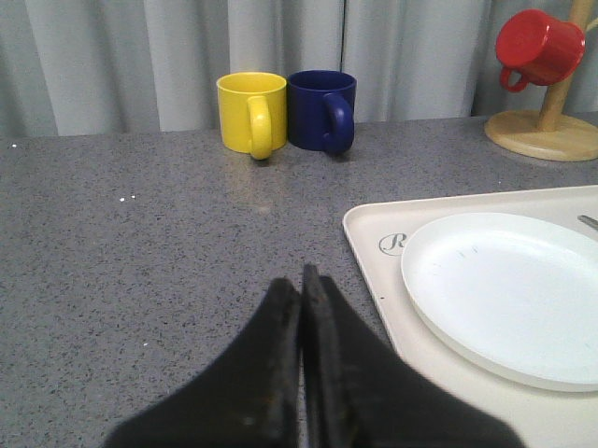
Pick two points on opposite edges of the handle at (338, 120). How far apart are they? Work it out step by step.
Physical span ≈ 7.1 cm
Edges: (338, 93), (339, 153)
Apparent span = √((339 - 338)² + (153 - 93)²) = 60 px
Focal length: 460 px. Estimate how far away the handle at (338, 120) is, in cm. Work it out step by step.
Distance = focal length × physical span / apparent span = 460 × 7.1 / 60 = 54.4 cm
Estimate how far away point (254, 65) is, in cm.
62.1
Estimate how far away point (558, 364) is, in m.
0.305
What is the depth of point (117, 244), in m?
0.421
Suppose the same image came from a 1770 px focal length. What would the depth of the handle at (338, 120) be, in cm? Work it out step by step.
Distance = focal length × physical span / apparent span = 1770 × 7.1 / 60 = 209.4 cm
